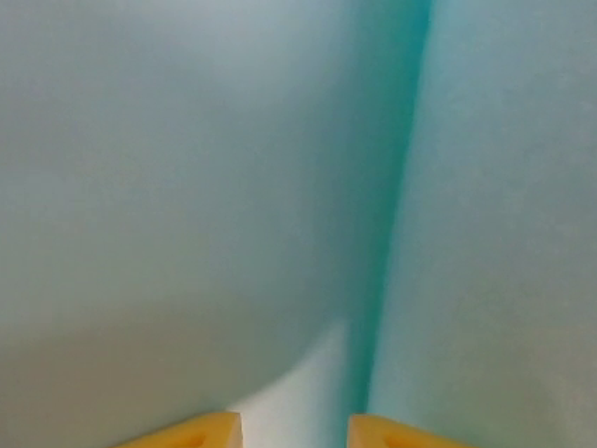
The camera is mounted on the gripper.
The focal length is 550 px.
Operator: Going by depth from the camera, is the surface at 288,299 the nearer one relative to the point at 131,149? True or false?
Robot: False
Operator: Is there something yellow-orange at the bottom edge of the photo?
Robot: Yes, there are two yellow-orange tips at the bottom edge.
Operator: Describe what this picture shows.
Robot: It is a blurry close-up of pale grey-blue surfaces with a teal band running between them and two yellow-orange gripper tips at the bottom.
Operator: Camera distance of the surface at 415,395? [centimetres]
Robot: 9.1 centimeters
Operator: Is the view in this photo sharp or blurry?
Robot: The view is blurry, with only soft shapes and colours showing.
